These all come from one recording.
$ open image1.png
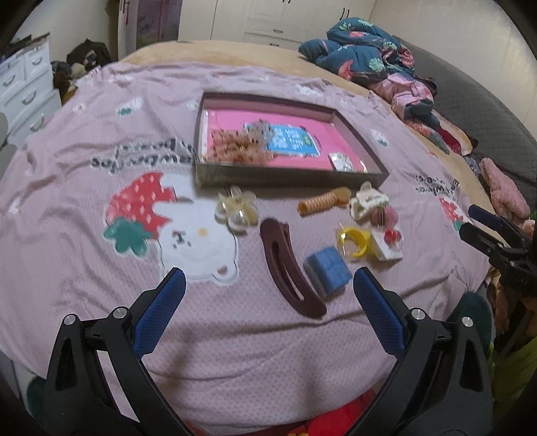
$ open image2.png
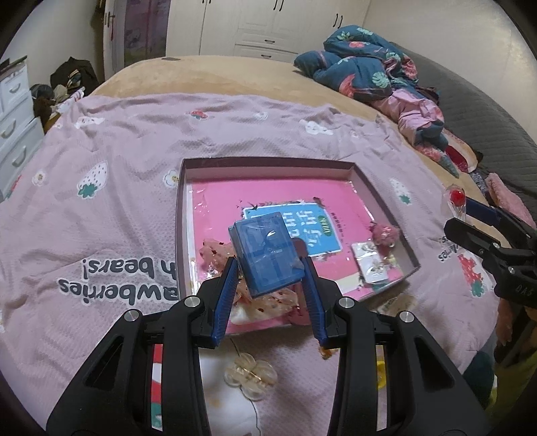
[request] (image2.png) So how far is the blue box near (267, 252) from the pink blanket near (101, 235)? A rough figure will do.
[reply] 9 inches.
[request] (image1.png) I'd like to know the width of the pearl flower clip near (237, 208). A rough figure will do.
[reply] 2 inches.
